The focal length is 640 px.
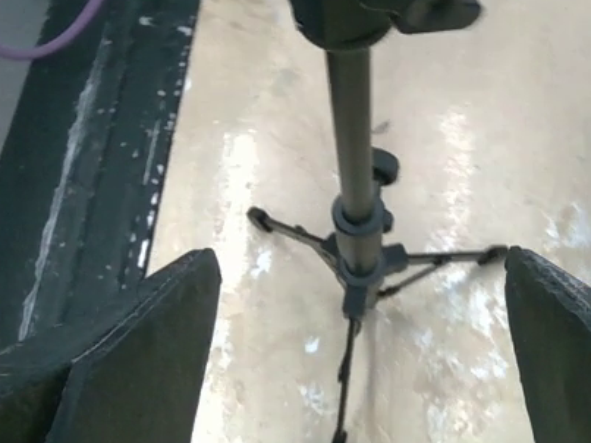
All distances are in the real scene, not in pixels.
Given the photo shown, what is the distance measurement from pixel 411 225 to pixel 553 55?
165mm

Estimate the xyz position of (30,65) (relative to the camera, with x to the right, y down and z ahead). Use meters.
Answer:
(-0.187, -0.112, 0.468)

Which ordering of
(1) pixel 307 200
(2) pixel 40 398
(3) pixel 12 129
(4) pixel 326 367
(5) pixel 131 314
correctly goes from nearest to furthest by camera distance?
(2) pixel 40 398 < (5) pixel 131 314 < (4) pixel 326 367 < (1) pixel 307 200 < (3) pixel 12 129

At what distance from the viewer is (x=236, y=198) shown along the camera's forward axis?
0.422m

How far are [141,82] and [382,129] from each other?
0.567ft

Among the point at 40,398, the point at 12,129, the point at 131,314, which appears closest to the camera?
the point at 40,398

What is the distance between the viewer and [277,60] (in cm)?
45.4

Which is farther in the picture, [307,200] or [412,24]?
[307,200]

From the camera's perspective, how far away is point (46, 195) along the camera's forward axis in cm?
43.1

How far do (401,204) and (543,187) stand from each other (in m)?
0.094

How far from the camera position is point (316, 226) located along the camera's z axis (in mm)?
409

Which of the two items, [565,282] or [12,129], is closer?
[565,282]

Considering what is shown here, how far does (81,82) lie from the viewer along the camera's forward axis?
18.05 inches

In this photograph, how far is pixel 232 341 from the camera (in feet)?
1.285

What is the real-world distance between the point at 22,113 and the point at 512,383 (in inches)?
14.40

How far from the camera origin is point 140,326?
0.103m

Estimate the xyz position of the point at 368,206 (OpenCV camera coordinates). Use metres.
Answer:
(0.026, -0.006, 0.224)

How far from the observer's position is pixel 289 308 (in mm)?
394

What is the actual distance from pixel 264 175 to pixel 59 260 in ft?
0.453

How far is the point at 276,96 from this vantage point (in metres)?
0.445

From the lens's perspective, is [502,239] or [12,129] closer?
[502,239]

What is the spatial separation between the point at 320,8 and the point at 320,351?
0.969 ft

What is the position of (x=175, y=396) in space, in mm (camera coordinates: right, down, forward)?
(-21, 32, 120)
